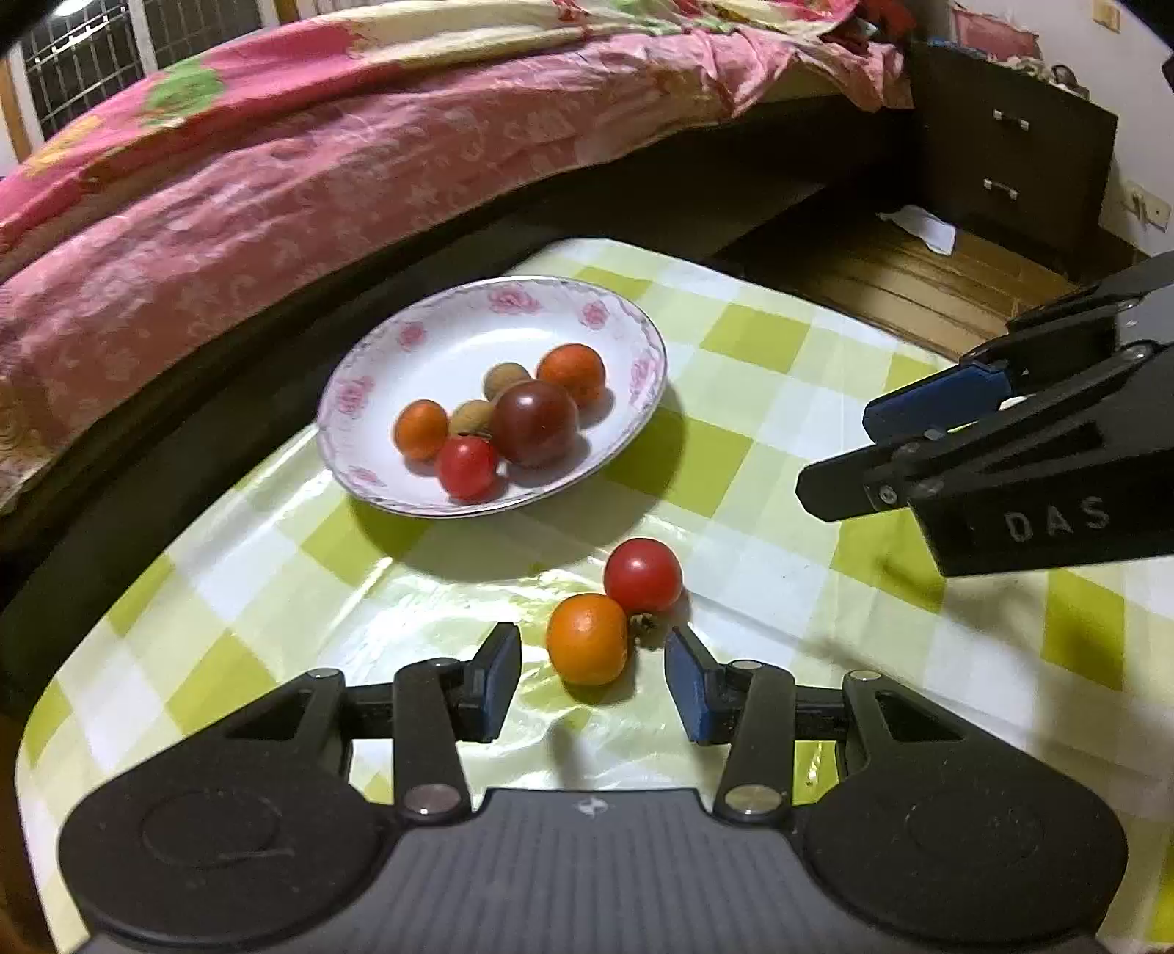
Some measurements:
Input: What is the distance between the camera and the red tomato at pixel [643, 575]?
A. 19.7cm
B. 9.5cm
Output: A
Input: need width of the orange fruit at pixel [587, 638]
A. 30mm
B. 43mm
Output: A
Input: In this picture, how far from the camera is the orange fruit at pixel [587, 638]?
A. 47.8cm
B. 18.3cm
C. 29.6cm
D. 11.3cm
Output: B
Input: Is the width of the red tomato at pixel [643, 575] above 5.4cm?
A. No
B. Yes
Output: A
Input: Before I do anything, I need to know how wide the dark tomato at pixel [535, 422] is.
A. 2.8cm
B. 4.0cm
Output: B
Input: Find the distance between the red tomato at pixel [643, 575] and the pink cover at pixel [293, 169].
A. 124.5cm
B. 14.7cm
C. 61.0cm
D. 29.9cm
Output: D
